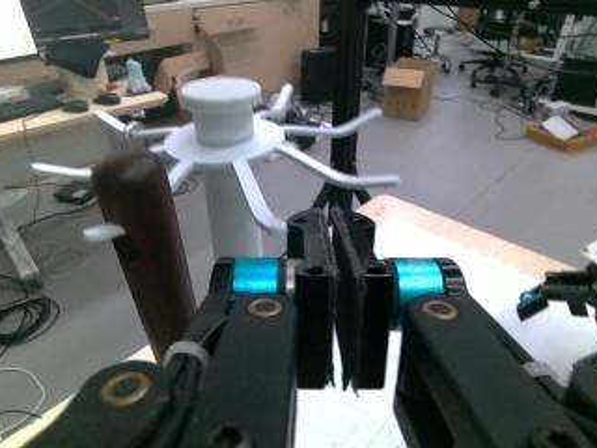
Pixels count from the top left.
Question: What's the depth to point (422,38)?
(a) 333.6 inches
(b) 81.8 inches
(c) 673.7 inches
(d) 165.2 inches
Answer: d

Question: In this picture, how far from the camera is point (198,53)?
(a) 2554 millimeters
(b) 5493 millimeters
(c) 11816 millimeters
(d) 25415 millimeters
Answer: a

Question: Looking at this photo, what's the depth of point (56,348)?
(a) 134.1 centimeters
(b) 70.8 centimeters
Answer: a

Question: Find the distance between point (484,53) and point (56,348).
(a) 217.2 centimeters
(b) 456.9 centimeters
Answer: b

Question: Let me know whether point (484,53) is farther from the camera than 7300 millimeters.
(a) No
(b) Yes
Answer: a

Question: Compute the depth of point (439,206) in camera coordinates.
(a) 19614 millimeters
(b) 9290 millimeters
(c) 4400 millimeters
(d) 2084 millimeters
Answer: d

